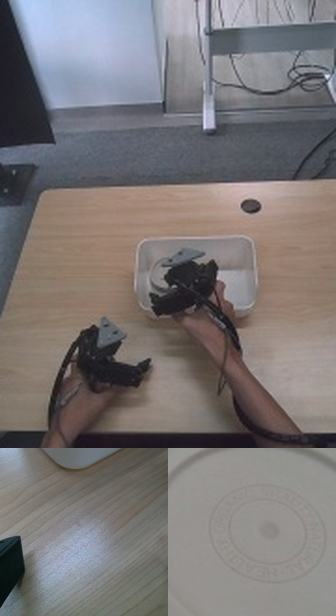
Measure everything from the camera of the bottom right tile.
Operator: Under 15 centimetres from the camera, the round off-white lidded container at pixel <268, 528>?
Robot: yes
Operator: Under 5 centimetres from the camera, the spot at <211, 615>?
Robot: no
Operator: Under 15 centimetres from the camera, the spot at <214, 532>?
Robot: yes
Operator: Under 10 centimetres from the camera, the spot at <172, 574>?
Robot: yes
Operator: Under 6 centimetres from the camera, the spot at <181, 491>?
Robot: no
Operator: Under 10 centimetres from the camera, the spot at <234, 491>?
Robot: yes
